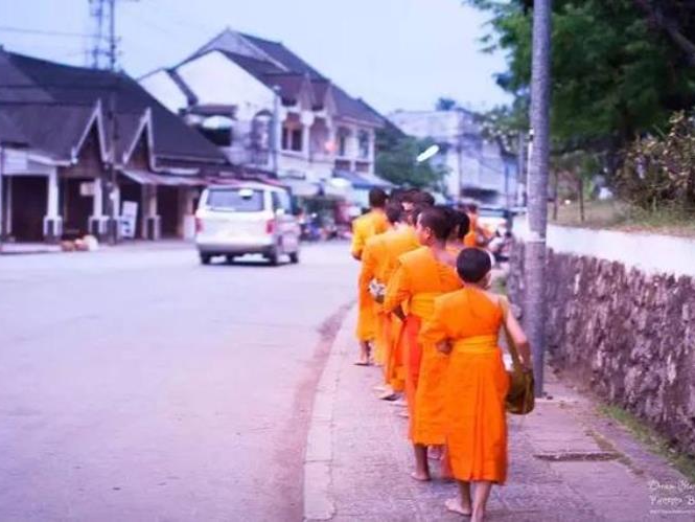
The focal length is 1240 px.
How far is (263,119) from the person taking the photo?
195 feet

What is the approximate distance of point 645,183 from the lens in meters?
10.7

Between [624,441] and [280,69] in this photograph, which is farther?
[280,69]

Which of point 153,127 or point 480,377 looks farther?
point 153,127

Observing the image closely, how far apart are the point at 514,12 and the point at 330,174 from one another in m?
48.7

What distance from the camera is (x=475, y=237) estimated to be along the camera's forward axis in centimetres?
1448

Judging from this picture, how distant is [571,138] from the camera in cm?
2086

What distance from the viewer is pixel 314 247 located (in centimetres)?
4966

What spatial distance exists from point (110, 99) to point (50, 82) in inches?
310

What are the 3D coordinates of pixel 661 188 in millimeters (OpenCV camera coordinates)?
(2609, -600, 10343)

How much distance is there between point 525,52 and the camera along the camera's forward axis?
16.1 metres

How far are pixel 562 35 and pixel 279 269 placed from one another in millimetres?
15383

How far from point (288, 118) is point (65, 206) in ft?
52.4

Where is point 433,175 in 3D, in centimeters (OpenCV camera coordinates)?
(456, -456, 6619)

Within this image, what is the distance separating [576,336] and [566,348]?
1.71ft

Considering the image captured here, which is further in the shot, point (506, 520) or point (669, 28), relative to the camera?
point (669, 28)

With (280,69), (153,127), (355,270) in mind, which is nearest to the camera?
(355,270)

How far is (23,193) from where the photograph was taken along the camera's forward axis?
45.3 meters

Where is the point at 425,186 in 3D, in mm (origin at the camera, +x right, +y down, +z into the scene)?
(4135, -3915, 65561)

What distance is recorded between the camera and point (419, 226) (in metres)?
7.52

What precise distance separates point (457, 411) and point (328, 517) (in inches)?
36.9

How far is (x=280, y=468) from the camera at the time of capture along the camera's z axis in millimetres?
8188

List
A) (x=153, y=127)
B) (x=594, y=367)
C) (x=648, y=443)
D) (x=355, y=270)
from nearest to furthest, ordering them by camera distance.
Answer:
(x=648, y=443) < (x=594, y=367) < (x=355, y=270) < (x=153, y=127)
